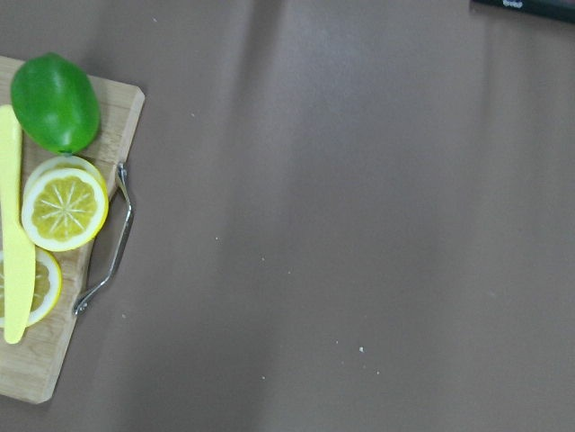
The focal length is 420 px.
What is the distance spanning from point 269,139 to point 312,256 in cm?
10.1

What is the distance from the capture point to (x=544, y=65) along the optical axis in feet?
1.153

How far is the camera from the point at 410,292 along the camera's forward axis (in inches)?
12.43

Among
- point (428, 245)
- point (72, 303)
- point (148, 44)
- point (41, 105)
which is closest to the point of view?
point (41, 105)

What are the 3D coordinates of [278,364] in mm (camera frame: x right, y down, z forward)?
(-8, 110, 304)

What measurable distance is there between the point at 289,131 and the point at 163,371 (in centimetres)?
20.6

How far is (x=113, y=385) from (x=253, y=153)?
0.661ft

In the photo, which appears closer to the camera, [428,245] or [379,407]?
[379,407]

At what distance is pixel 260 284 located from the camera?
12.40 inches

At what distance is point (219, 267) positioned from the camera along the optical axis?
1.039 ft

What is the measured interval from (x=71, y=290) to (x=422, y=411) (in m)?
0.267

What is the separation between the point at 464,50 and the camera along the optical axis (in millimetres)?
353

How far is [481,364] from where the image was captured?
30.7 cm

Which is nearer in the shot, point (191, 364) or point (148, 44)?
point (191, 364)

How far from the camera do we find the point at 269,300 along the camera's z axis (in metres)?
0.313

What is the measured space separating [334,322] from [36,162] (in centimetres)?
25.5

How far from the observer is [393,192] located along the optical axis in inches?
12.98

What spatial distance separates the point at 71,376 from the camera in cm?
30.0

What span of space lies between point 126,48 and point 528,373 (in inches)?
16.08

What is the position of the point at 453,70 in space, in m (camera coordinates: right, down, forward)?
(0.138, -0.121, 0.349)

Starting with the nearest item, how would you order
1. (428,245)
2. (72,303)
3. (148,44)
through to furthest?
(72,303) → (428,245) → (148,44)

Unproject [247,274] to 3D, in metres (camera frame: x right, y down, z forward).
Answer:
(-0.031, 0.046, 0.316)

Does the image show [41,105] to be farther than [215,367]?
No
